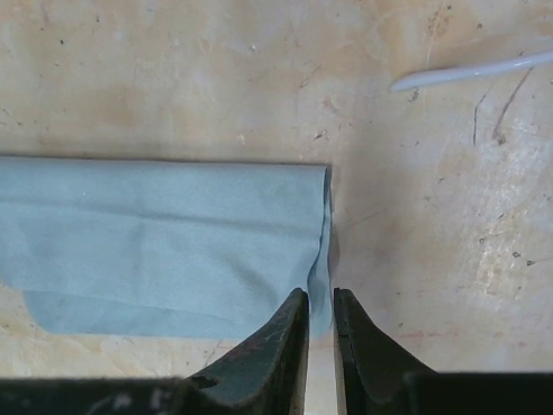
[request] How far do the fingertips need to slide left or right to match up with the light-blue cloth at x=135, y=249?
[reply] Approximately 74 mm left.
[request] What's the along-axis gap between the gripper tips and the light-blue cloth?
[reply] 26 mm ahead.
